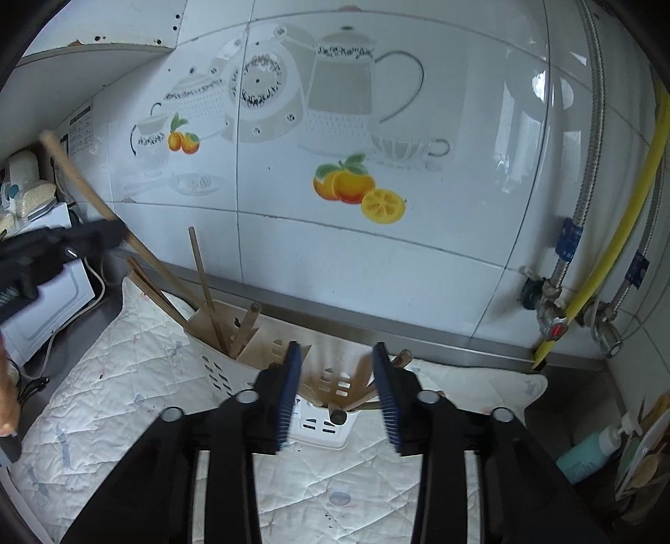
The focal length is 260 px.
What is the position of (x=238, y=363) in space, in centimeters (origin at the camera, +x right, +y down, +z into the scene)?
(-8.6, 7.0, 21.1)

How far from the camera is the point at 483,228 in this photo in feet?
0.77

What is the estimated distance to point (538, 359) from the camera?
27.2 cm

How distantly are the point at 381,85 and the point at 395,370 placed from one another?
0.789 feet

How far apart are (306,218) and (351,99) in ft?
0.46

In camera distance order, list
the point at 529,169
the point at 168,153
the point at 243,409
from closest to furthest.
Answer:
the point at 243,409 → the point at 529,169 → the point at 168,153

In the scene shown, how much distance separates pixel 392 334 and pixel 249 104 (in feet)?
1.06

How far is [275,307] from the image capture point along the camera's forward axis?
0.33 m

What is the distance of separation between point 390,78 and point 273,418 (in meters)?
0.27

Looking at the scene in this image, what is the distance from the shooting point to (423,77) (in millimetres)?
173

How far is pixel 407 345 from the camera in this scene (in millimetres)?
314

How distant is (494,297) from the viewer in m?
0.27

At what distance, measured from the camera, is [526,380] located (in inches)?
10.73

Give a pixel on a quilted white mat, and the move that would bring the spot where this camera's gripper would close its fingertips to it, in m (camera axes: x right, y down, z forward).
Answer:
[126, 377], offset (-0.335, 0.112, 0.164)

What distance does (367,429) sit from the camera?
0.986ft

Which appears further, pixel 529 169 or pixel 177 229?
pixel 177 229

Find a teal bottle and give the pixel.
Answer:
[586,456]

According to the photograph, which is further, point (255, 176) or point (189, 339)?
point (255, 176)

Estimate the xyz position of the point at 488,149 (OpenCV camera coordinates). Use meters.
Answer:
(0.149, -0.131, 0.191)

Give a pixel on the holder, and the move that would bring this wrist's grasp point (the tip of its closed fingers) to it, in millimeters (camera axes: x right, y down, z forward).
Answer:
[323,423], offset (-13, 106, 109)

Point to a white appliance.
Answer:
(50, 306)
